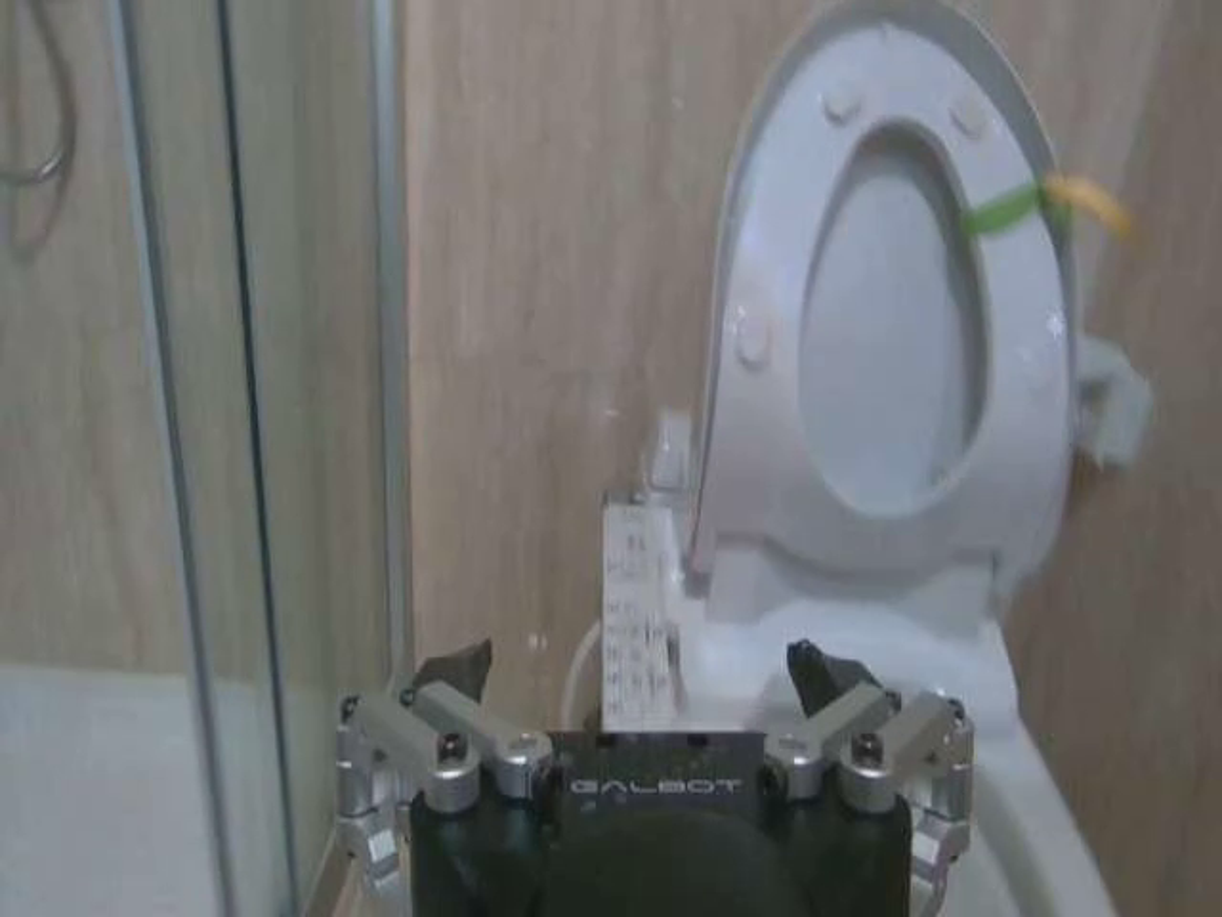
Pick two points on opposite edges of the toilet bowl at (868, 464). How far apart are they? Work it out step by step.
True span ≈ 46.3 cm
Opposite edges: (654, 477), (1069, 452)
Apparent span = √((1069 − 654)² + (477 − 452)²) = 416 px
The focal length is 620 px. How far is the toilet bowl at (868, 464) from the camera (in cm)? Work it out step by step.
Distance = focal length × true span / apparent span = 620 × 46.3 / 416 = 69.0 cm
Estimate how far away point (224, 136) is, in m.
0.557
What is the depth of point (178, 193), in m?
0.533
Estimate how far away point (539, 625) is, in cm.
104.1
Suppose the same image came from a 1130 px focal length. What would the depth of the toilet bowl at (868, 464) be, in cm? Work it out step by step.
Distance = focal length × true span / apparent span = 1130 × 46.3 / 416 = 125.8 cm
